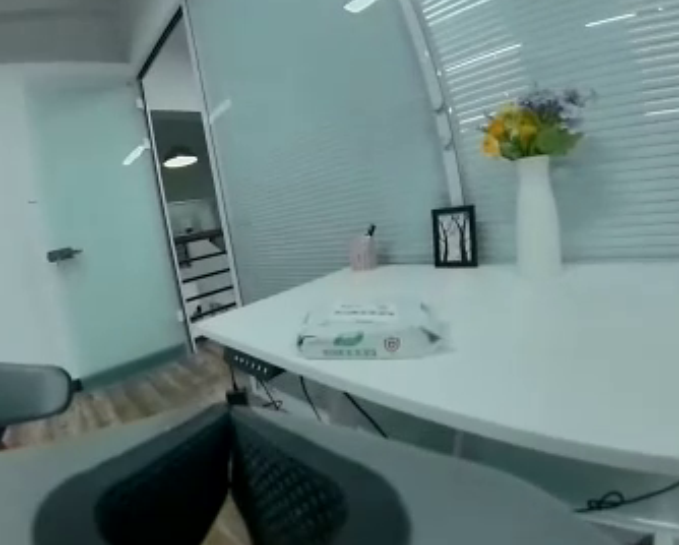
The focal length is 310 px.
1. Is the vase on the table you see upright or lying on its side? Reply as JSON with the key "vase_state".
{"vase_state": "upright"}
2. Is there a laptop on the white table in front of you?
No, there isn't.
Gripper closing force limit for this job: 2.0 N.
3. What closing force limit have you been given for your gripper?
My gripper's closing force limit is 2.0 N.
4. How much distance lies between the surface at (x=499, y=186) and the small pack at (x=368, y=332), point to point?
around 60.0cm
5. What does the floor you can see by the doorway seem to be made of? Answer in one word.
Wood
